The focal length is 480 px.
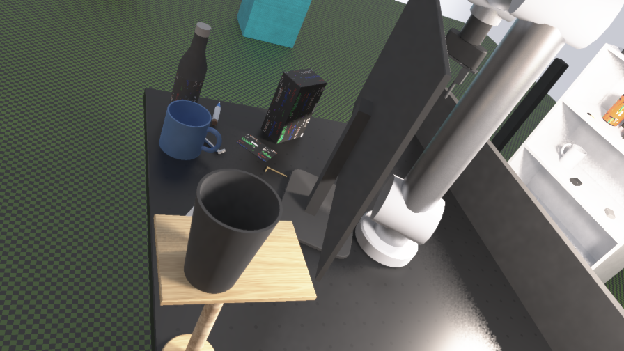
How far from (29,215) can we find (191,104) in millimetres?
1184

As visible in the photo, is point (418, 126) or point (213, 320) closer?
point (418, 126)

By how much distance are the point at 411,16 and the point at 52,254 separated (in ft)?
4.99

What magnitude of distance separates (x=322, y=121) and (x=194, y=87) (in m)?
0.42

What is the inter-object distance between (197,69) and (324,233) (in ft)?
1.43

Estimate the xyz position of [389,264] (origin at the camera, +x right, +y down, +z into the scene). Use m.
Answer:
(0.162, 0.185, 1.010)

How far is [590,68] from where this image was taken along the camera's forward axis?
1938mm

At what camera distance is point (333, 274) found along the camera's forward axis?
0.94 metres

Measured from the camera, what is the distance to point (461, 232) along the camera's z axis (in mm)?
1213

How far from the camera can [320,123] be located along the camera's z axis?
1343mm

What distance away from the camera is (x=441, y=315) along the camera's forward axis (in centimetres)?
97.2

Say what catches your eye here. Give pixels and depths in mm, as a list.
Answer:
- box (293, 104): 1120 mm
- mug (185, 136): 979 mm
- card (256, 147): 1147 mm
- marker (216, 115): 1159 mm

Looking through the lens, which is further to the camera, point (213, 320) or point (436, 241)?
point (436, 241)

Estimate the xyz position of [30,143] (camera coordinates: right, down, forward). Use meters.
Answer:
(-1.218, -0.137, 2.099)

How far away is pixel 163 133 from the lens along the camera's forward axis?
100.1 cm

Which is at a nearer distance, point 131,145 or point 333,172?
point 333,172

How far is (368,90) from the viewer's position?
1063 mm

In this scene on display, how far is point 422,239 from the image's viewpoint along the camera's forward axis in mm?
973
